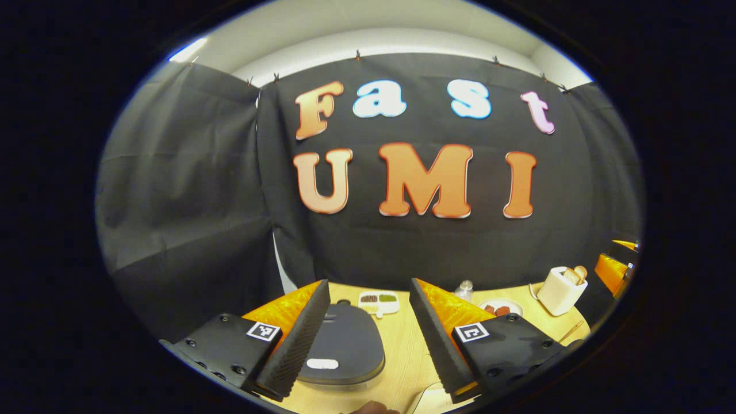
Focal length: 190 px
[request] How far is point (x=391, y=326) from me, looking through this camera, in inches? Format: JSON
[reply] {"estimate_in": 18.9}
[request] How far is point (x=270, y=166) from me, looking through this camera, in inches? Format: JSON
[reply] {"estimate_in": 36.3}
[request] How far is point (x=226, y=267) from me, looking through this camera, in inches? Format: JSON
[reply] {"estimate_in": 24.3}
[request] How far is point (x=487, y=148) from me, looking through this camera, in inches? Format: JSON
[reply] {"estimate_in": 21.2}
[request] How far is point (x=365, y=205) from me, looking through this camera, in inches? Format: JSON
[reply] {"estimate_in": 29.7}
